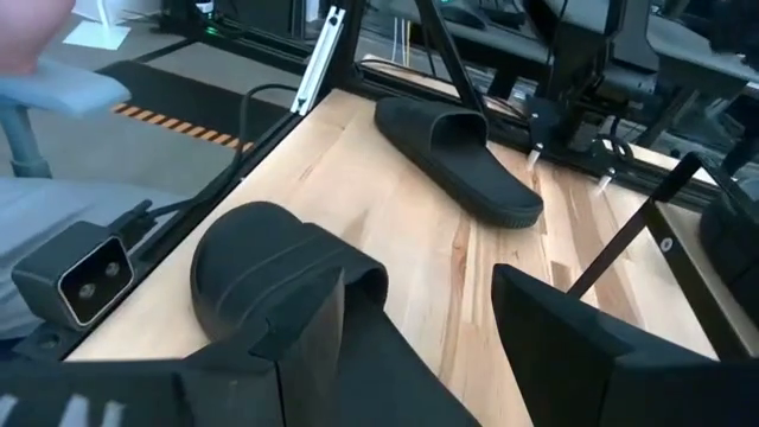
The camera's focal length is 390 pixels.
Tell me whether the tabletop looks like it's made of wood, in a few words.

Yes, it has visible wood grain.

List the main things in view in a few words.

Two slides, wooden tabletop, gripper fingers, small boxy camera-like device, cables

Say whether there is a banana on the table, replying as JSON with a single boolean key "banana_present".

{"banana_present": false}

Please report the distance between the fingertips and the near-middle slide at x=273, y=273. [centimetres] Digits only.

14.4

